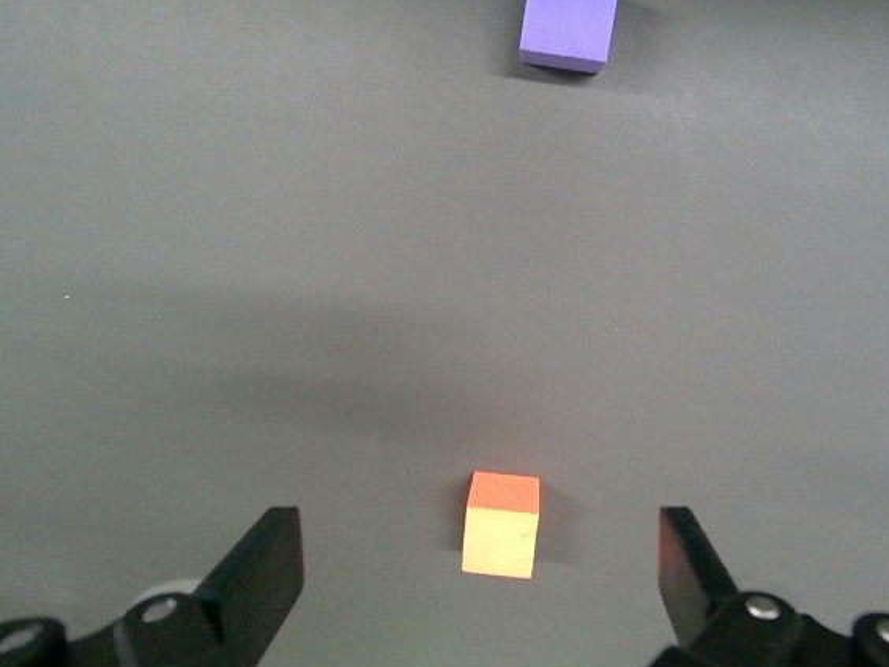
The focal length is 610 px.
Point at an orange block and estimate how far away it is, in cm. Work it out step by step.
Position in the image: (503, 522)
Edge pixels: (495, 576), (506, 474)
Apparent size = sqrt((506 - 495)^2 + (576 - 474)^2) = 103 px
Physical size ≈ 8.5 cm
Depth = focal length * physical size / apparent size = 610 * 8.5 / 103 = 50.3 cm
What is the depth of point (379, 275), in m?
0.517
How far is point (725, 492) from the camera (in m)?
0.548
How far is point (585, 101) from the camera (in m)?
0.478
